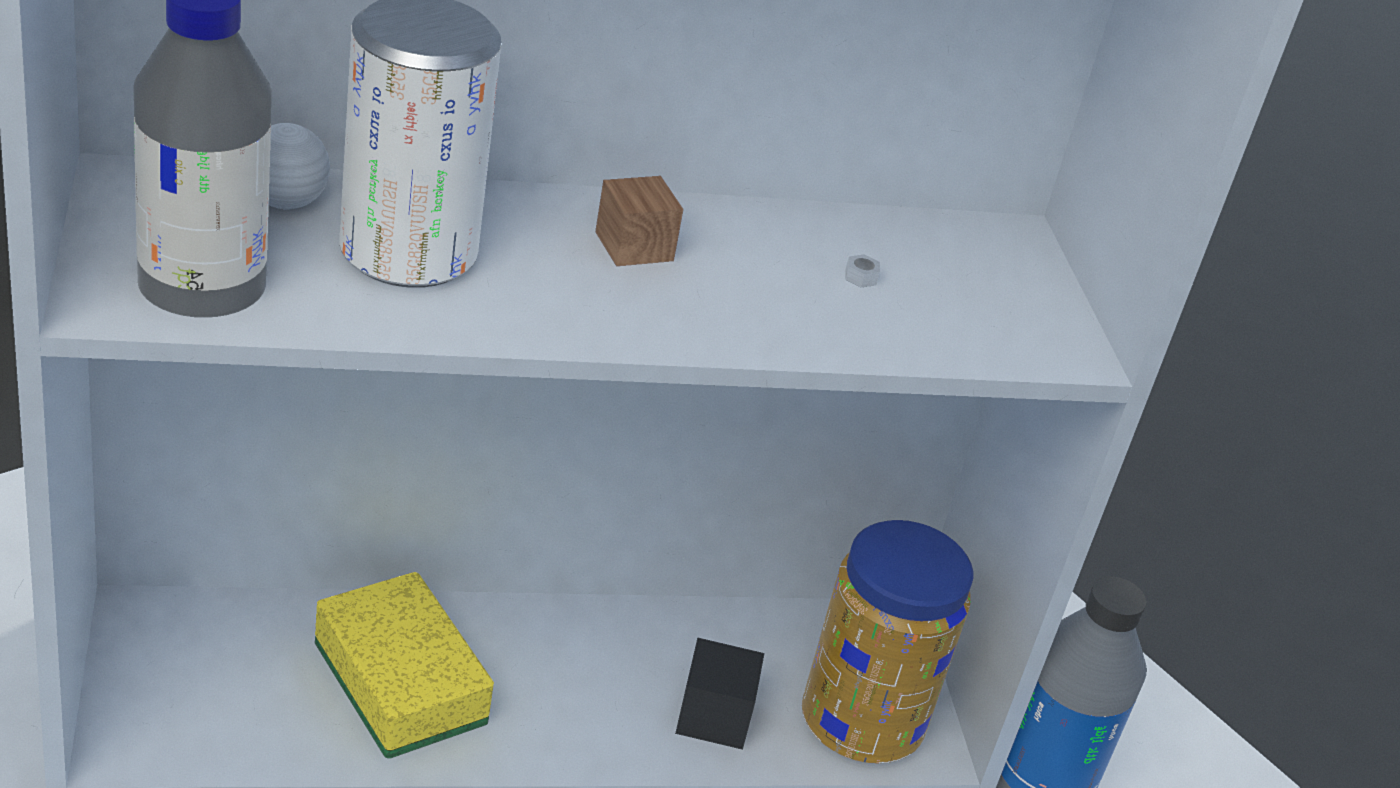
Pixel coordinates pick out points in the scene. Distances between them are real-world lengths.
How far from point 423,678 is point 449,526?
10.8 centimetres

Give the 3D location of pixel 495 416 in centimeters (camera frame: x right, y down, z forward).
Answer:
(-11.6, 1.3, 107.0)

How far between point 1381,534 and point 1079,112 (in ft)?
6.412

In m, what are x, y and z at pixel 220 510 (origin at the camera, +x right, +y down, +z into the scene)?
(-0.276, 0.067, 1.085)

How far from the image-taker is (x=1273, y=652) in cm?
250.3

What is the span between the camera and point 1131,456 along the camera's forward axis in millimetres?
2797

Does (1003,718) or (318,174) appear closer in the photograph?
(318,174)

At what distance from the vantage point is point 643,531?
3.747 feet

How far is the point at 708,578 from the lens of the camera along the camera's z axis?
117.5 cm

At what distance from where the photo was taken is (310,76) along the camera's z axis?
92.2 cm

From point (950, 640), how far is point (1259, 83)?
0.367 metres

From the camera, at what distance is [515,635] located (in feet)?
3.708

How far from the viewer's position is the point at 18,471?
118.6cm

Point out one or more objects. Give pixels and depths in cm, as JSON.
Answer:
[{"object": "bottle", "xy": [1082, 693], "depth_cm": 102.9}, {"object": "block", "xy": [638, 220], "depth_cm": 91.5}]

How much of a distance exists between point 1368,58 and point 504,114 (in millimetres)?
3547

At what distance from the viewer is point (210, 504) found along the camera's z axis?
1.081m

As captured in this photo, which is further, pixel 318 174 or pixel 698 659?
pixel 698 659

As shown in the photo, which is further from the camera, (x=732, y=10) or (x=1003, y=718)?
(x=1003, y=718)
